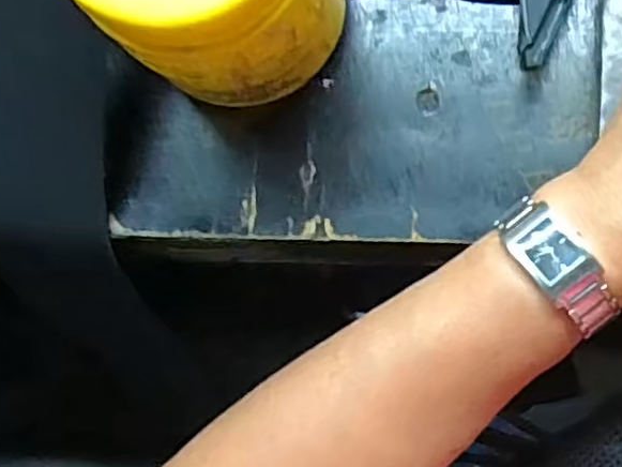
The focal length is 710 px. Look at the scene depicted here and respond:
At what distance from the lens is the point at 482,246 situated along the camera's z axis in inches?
9.93

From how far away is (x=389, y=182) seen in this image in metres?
0.329

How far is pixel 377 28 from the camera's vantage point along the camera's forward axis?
341 millimetres

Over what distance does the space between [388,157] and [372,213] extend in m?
0.027

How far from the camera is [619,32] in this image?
291mm

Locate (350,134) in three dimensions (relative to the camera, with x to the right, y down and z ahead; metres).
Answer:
(0.021, -0.046, 0.337)

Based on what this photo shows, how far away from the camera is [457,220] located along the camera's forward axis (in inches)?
12.53

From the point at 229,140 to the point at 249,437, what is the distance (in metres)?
0.148

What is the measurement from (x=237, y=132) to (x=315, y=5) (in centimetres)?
7.8

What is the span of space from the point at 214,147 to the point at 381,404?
16.0 centimetres

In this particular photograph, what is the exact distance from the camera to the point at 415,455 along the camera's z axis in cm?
25.4

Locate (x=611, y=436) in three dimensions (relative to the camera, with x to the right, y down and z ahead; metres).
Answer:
(0.140, 0.095, 0.306)

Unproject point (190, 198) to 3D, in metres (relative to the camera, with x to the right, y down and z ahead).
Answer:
(-0.052, -0.016, 0.352)

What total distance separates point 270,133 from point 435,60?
3.34 inches

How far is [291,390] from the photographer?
0.866ft

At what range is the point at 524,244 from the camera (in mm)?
236

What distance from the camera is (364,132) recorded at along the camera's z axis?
1.102ft
